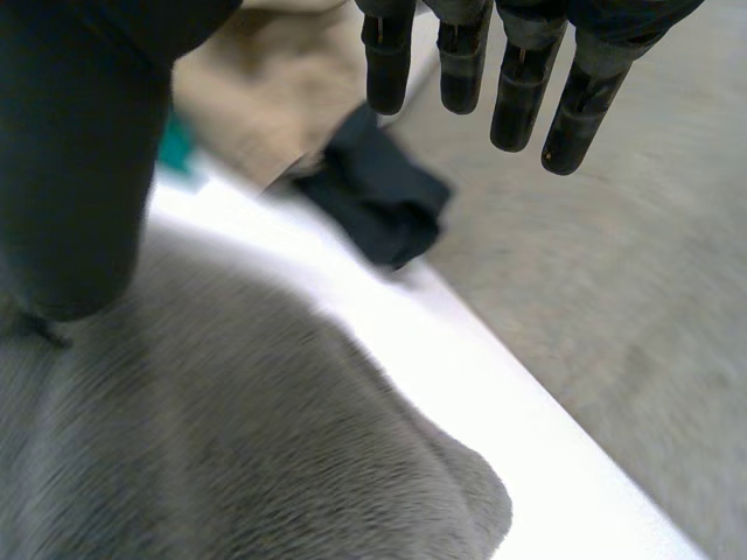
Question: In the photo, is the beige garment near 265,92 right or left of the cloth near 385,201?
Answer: left

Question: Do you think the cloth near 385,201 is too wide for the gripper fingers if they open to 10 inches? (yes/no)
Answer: no

